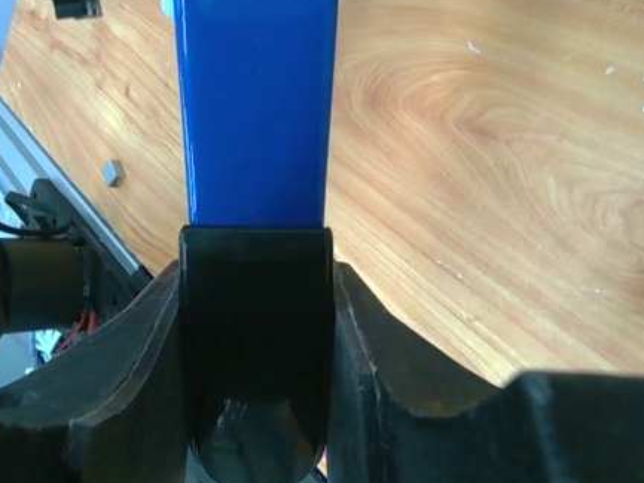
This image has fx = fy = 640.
Given the surface at x=317, y=97 and the surface at x=457, y=321, the farther one from the lens is the surface at x=457, y=321.
Along the camera's viewing axis, the surface at x=356, y=348 is 94 mm out.
The surface at x=443, y=75 is more remote from the camera than the surface at x=278, y=406 by 141 mm.
Seen from the camera, the surface at x=249, y=237 lies at a depth of 111 mm.
The estimated depth of the surface at x=265, y=407 from the camera is 121 mm.
The real-world distance between the surface at x=356, y=348 and the surface at x=457, y=321 is approximately 173 mm.
Between the surface at x=249, y=237 and the surface at x=443, y=75, the distance is 176 mm.
